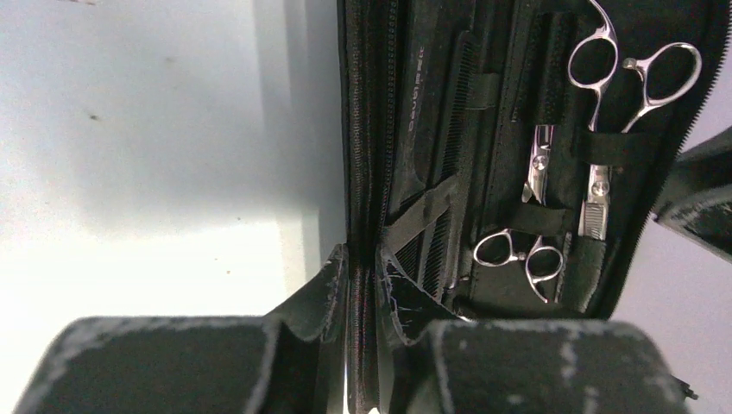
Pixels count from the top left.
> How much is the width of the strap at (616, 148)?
0.016 meters
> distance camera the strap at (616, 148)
0.188 meters
